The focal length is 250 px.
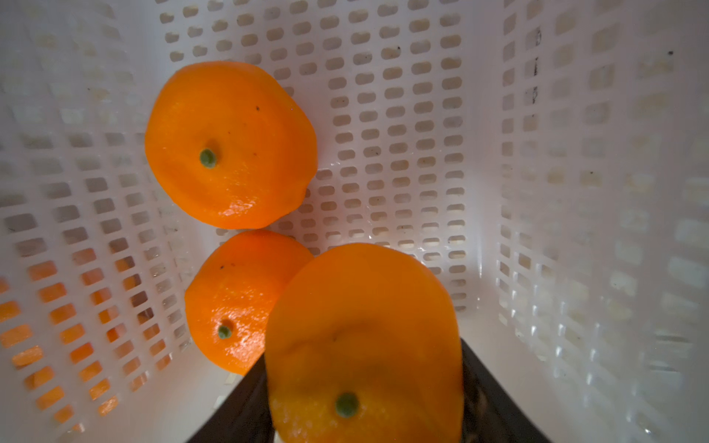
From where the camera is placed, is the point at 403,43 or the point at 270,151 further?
the point at 403,43

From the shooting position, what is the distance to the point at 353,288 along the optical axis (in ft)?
0.254

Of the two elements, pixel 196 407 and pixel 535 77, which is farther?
pixel 196 407

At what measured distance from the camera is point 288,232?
178mm

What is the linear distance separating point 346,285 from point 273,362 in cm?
3.1

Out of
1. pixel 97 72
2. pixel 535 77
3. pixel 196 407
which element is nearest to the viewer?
pixel 535 77

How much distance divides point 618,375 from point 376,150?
142mm

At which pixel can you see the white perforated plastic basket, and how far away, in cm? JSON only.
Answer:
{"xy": [576, 154], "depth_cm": 8.8}

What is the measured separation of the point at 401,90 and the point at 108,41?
0.164m

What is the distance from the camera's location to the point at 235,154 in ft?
0.357

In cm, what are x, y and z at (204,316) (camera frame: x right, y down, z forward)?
(-8.1, 4.9, 13.2)

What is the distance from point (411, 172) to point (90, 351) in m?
0.197

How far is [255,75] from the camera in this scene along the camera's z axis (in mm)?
114

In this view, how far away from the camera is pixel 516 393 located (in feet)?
0.425

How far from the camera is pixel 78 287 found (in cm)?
12.4

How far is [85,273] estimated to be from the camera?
0.126m

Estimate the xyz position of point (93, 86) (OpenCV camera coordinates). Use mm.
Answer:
(-137, -64, 129)

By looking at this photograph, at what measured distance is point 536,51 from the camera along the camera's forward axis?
10.1cm
